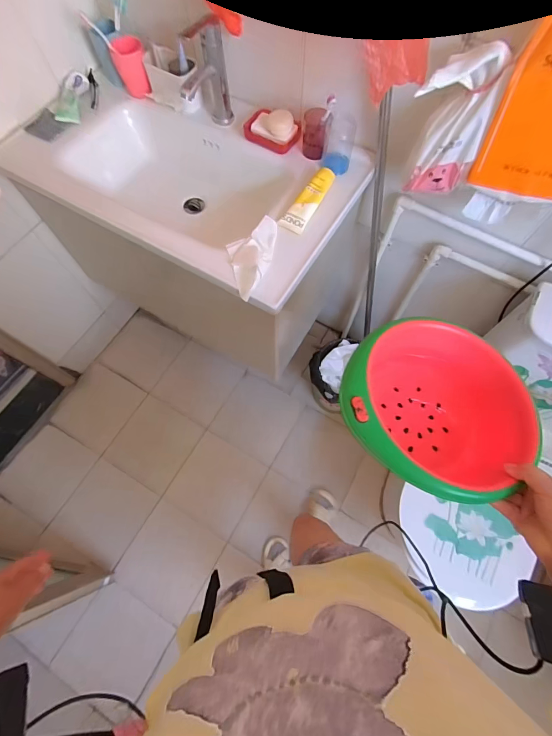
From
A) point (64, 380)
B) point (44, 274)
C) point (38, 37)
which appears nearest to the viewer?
point (38, 37)

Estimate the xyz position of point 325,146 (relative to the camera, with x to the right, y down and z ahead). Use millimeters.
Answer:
(111, -503, 773)

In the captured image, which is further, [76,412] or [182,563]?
[76,412]

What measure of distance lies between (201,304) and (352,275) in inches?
25.79

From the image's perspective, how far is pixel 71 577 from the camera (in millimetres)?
1194

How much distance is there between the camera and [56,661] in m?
1.087

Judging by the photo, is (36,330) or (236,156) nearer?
(236,156)

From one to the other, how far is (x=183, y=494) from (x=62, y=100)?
1284 mm

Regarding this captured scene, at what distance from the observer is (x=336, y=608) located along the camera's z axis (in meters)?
0.319

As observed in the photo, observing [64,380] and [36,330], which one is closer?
[36,330]

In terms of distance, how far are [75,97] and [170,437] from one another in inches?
44.08

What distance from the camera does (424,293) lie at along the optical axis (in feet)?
3.485

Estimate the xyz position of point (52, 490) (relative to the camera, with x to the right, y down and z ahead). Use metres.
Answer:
(-0.858, 0.469, 1.308)

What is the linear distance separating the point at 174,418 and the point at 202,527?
1.464ft

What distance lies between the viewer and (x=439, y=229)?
2.979 feet

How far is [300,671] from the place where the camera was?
237mm

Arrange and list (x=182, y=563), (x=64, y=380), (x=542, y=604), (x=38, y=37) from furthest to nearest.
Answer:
1. (x=64, y=380)
2. (x=182, y=563)
3. (x=38, y=37)
4. (x=542, y=604)

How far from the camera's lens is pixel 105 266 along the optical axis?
1.356 meters

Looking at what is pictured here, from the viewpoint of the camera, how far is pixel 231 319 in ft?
4.863

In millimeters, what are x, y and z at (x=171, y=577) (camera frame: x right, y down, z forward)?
(-371, 746, 1211)

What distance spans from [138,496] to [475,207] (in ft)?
4.617

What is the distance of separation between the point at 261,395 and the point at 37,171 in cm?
104.1

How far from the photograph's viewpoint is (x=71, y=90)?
888mm
